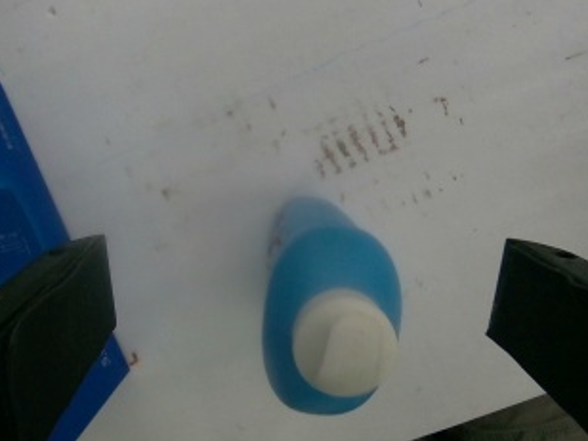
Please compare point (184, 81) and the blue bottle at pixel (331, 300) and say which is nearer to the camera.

The blue bottle at pixel (331, 300) is the nearer one.

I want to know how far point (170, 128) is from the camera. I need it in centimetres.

Somewhere near 30.3 centimetres.

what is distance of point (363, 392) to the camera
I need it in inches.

Approximately 5.2 inches.

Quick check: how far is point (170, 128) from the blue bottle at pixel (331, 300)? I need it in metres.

Somewhere around 0.220 metres.

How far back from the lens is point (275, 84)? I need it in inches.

Somewhere near 11.9 inches.

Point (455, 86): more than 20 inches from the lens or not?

No.

